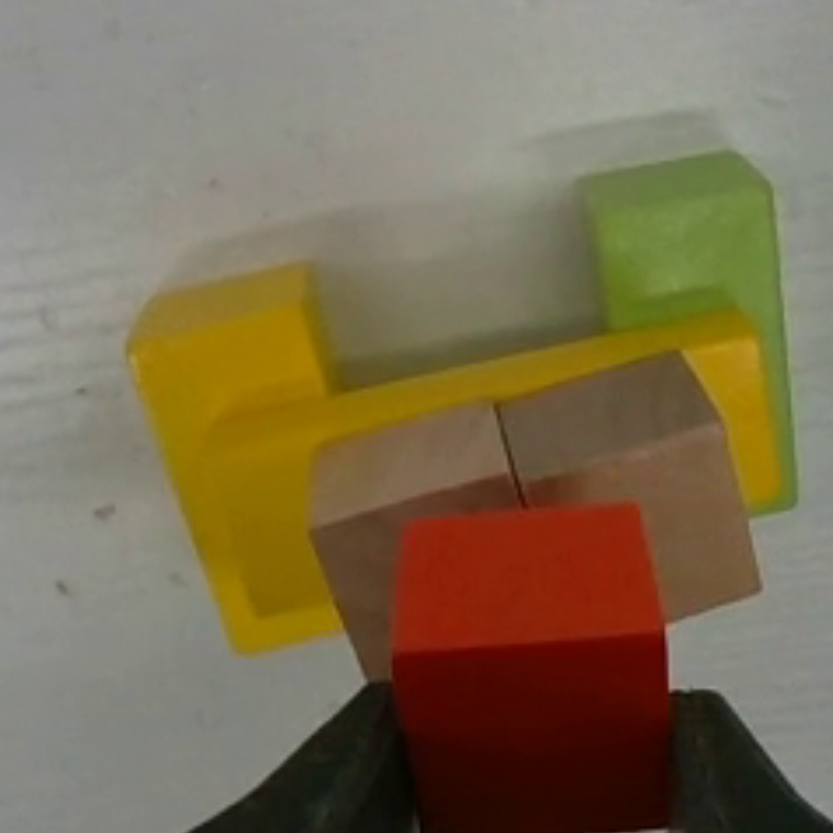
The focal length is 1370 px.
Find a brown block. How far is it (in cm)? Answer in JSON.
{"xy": [635, 432], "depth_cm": 16.3}
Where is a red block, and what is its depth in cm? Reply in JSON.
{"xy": [526, 624], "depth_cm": 13.1}
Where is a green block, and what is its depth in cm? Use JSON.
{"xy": [680, 229], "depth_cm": 18.6}
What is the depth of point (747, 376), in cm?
18.6
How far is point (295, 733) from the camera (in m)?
0.240
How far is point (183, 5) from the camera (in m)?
0.186
